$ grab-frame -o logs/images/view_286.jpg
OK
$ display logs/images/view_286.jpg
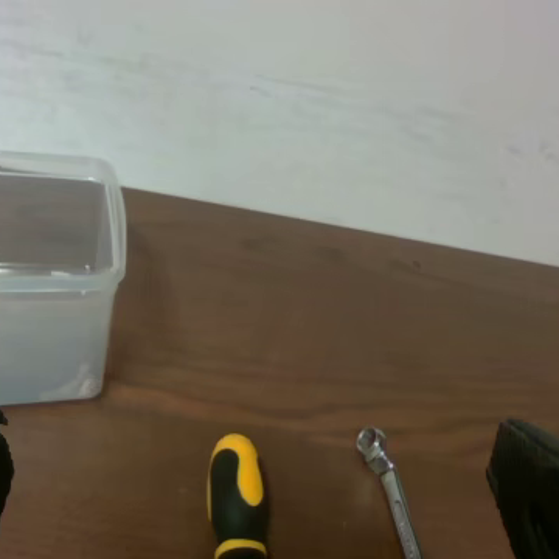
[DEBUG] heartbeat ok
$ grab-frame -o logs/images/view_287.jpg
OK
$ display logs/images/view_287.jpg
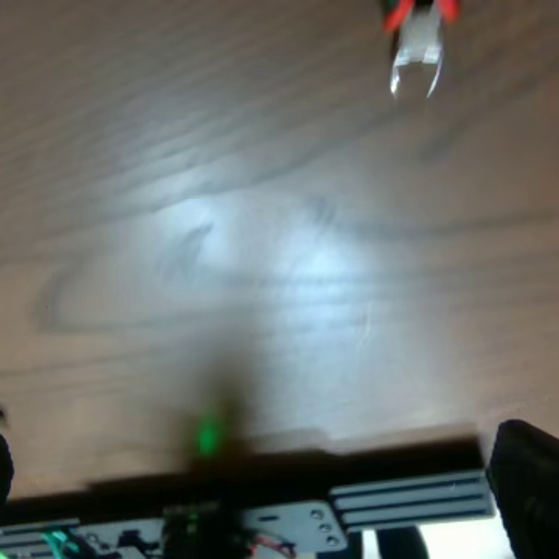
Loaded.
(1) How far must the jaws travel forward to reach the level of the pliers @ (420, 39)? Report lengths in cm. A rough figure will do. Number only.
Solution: 13
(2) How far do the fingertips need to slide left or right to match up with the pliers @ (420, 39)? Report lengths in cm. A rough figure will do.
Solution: right by 6
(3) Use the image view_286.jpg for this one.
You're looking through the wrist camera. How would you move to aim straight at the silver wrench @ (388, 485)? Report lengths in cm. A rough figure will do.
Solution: right by 9 and down by 17
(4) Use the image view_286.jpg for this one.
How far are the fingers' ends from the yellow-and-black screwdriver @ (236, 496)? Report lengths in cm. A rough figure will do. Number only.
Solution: 17
